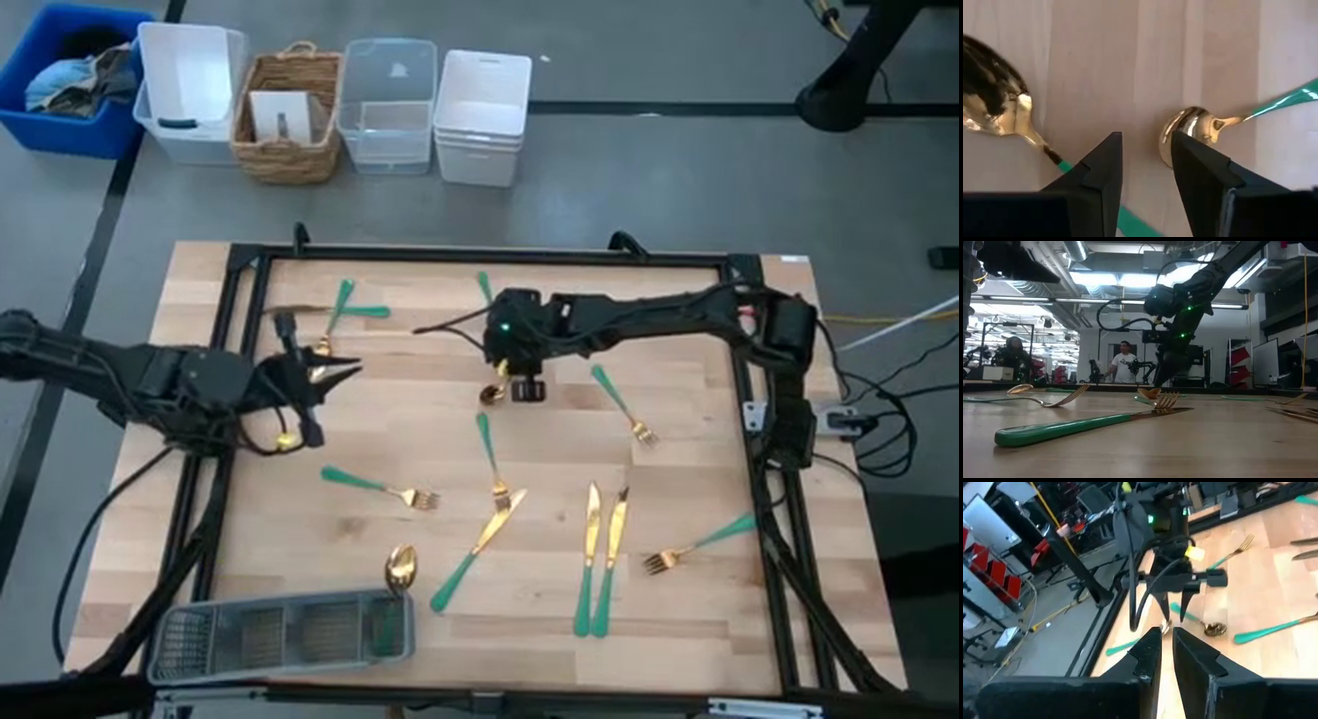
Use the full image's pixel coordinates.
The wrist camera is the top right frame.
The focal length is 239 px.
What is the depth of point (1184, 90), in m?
0.15
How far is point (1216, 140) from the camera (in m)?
0.15
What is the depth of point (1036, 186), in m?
0.12
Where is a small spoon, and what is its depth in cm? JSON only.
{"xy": [1197, 131], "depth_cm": 14.2}
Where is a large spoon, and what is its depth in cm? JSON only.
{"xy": [971, 84], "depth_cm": 10.3}
